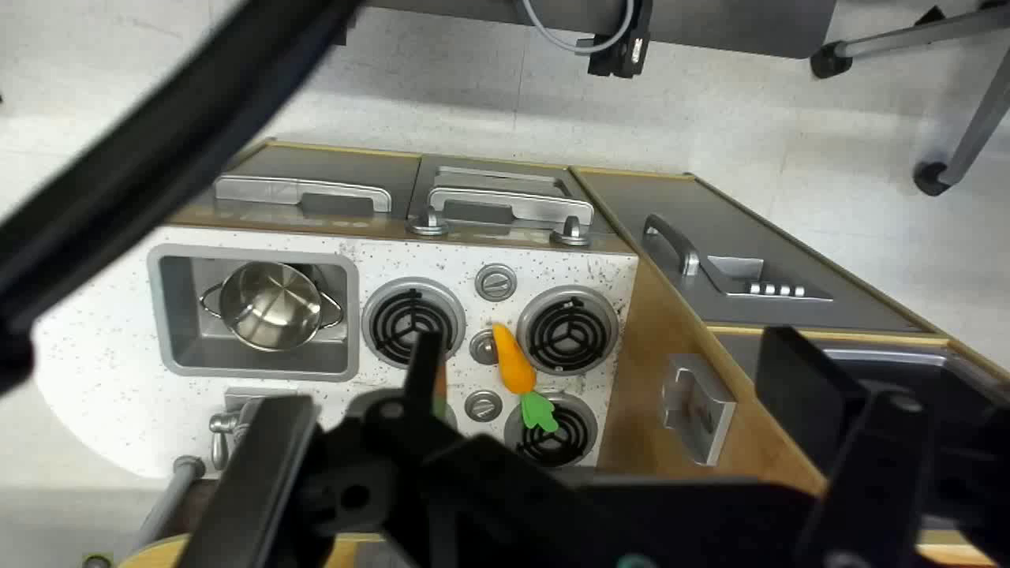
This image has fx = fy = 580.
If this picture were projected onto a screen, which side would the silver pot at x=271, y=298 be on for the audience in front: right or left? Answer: left
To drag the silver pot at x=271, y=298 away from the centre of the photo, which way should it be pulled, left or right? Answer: left
